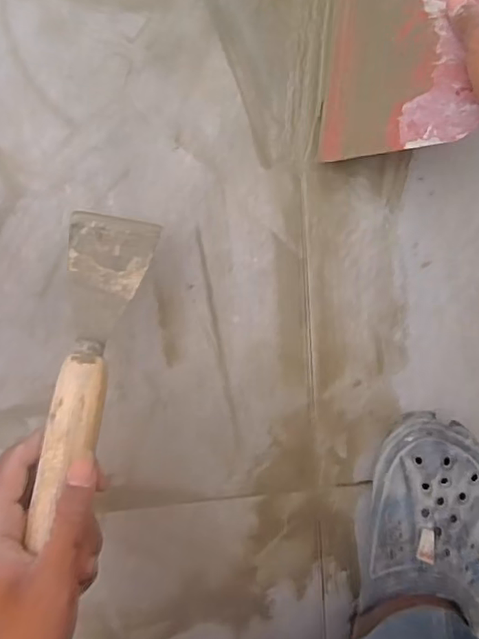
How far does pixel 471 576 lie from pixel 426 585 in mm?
58

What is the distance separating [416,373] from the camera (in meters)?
0.498

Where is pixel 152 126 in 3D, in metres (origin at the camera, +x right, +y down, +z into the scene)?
(-0.076, -0.170, 0.456)

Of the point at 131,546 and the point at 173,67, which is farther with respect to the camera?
the point at 131,546

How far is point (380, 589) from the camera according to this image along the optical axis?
17.85 inches

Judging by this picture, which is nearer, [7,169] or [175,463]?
[7,169]

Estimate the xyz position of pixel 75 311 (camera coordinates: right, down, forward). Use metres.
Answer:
(-0.111, -0.009, 0.382)

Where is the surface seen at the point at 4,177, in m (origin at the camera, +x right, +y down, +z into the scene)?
(-0.197, -0.121, 0.450)

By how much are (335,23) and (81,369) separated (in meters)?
0.362

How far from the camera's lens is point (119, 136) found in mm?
454

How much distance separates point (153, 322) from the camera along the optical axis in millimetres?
474

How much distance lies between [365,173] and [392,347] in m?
0.160

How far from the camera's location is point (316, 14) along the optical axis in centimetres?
45.1

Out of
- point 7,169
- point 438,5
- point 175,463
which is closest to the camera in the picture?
point 438,5

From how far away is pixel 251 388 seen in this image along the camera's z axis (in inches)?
19.03

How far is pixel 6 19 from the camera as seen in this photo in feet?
1.429

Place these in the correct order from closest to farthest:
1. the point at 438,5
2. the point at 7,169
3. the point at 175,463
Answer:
the point at 438,5 → the point at 7,169 → the point at 175,463

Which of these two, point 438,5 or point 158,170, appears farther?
point 158,170

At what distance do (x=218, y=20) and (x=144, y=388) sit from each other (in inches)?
13.04

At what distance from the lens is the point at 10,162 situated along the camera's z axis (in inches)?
17.65

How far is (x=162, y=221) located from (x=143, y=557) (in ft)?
0.927

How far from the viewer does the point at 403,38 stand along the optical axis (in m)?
0.404

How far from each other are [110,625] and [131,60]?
1.551ft
